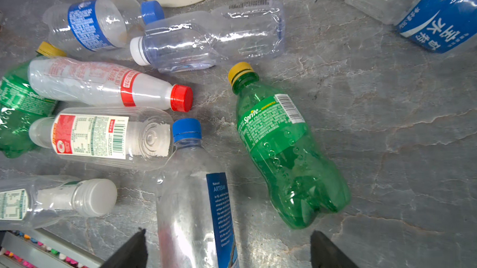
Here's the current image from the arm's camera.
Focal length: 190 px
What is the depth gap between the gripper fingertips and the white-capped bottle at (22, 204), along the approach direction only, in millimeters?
Around 98 millimeters forward.
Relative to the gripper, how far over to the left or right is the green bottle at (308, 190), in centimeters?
Something like 6.1 centimeters to the right.
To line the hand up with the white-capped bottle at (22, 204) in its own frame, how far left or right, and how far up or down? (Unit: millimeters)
It's 228 millimeters to the left and 74 millimeters down in the gripper's frame.
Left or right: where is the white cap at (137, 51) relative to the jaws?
left
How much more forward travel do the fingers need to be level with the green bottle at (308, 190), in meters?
Something like 0.045 meters.
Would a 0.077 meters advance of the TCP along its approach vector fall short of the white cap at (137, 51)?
yes
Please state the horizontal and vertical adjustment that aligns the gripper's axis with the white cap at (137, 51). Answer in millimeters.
The in-plane displacement from the gripper axis to the white cap at (137, 51) amounts to 108 millimeters to the left and 67 millimeters up.
